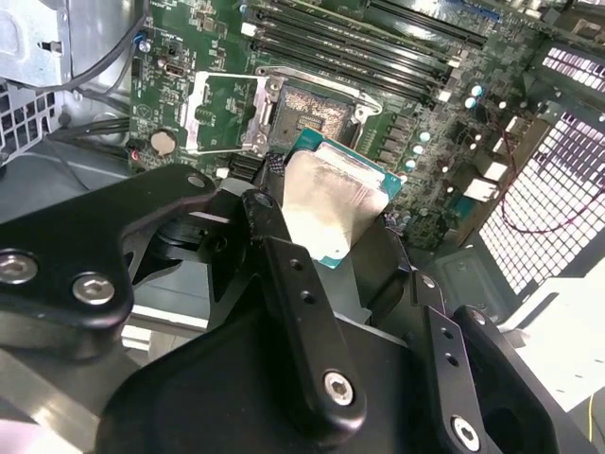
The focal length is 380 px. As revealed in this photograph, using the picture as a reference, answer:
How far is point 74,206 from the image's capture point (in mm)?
75

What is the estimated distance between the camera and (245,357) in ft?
0.221

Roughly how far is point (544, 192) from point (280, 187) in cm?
22.2

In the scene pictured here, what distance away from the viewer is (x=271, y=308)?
0.077 m

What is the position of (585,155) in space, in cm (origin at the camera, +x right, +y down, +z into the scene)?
(18.0, -4.4, 23.4)

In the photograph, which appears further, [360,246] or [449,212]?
[449,212]

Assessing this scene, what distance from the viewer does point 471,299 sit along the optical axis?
0.919 feet

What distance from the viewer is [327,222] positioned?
0.483 feet

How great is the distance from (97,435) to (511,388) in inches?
3.61

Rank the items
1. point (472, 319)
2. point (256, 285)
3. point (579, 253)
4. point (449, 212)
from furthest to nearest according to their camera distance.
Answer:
point (449, 212)
point (579, 253)
point (472, 319)
point (256, 285)

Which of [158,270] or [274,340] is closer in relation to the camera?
[274,340]

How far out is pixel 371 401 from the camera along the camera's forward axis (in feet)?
0.230

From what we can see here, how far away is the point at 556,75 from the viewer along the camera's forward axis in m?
0.249

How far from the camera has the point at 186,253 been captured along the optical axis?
10.6cm

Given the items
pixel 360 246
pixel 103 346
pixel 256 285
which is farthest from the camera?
pixel 360 246

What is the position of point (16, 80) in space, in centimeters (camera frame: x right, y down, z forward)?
(-16.2, -8.2, 21.1)

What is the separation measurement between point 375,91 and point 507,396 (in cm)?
24.6

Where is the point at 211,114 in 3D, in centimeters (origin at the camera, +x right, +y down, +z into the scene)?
(-7.3, -9.0, 30.5)

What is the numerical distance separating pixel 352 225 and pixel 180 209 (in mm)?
75

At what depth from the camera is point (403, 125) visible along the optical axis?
30.0cm

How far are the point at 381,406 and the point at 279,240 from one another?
0.139ft

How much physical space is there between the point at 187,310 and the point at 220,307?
14.1 centimetres

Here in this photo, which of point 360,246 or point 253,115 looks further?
point 253,115
